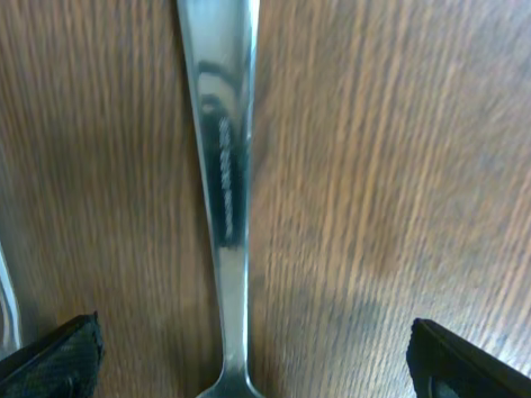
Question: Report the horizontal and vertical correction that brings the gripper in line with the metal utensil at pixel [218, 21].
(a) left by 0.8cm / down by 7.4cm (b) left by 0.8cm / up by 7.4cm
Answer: (b)

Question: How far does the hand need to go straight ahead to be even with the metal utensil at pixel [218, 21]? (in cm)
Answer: 2.2cm

